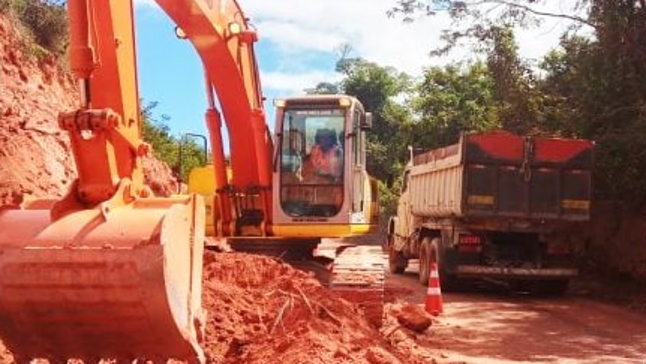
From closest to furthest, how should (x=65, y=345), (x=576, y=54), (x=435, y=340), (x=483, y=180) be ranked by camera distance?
(x=65, y=345) → (x=435, y=340) → (x=483, y=180) → (x=576, y=54)

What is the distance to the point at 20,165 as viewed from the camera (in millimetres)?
10648

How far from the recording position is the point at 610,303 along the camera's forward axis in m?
13.6

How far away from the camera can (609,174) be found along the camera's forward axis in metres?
15.3

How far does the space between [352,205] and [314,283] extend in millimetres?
3099

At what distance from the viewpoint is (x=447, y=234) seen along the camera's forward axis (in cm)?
1439

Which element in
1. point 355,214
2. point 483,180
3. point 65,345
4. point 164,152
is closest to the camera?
point 65,345

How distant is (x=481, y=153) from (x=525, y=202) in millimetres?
1098

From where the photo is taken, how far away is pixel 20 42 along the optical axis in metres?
15.5

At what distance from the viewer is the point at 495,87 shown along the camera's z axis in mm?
21544

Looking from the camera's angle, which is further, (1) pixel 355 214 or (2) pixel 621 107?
(2) pixel 621 107

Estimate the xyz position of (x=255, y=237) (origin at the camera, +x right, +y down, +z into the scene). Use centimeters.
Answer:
(-85, 70, 1079)

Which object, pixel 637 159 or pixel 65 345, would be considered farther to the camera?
pixel 637 159

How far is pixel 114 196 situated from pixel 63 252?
580mm

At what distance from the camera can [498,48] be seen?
64.9 feet

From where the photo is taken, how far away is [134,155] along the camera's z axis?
20.2ft

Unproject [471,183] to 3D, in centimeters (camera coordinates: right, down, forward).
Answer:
(247, 3, 1383)

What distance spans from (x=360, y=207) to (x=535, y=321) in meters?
2.83

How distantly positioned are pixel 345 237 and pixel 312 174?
969 mm

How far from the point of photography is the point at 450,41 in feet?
64.2

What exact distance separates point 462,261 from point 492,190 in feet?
4.30

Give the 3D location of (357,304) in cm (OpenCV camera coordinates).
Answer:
(34, 120, 821)

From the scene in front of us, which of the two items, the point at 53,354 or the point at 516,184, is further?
the point at 516,184
